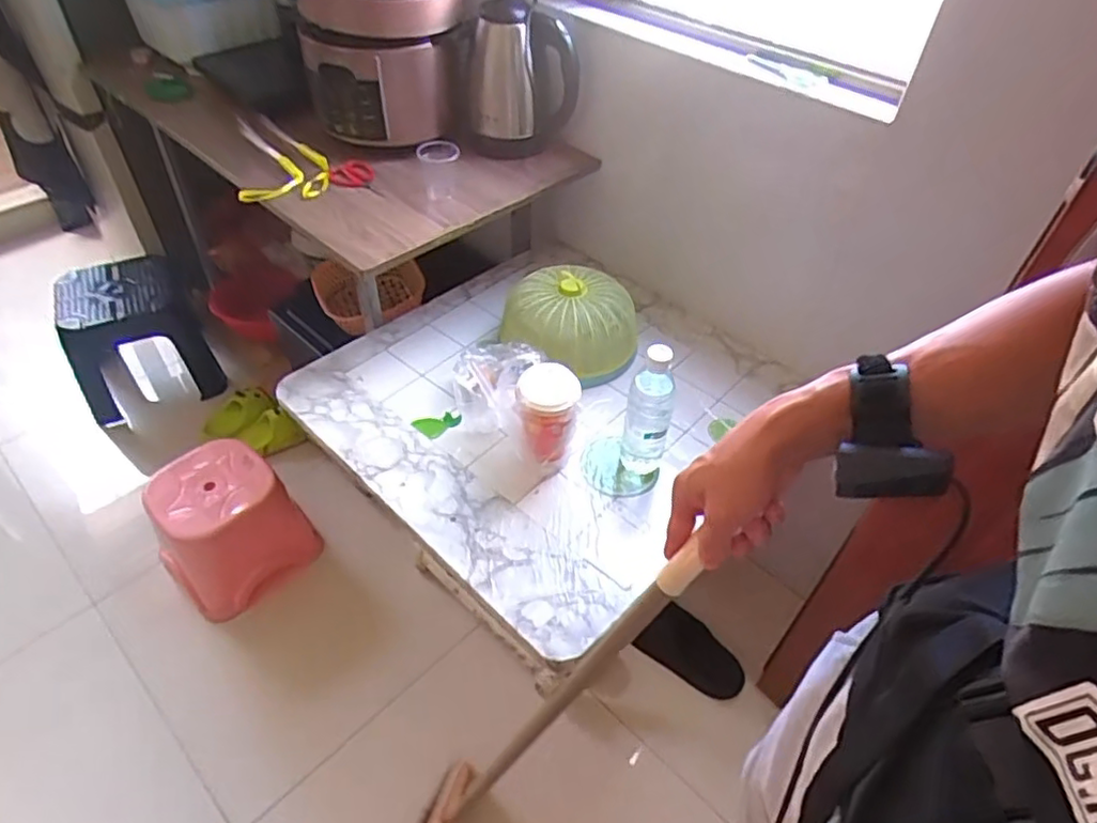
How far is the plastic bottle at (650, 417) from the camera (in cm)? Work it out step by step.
Opposite edges: (660, 343), (638, 475)
Physical span ≈ 18.7 cm
Apparent span = √((660 - 638)² + (475 - 343)²) = 134 px
Focal length ≈ 680 px
Distance from the camera = focal length × physical span / apparent span = 680 × 18.7 / 134 = 94.9 cm
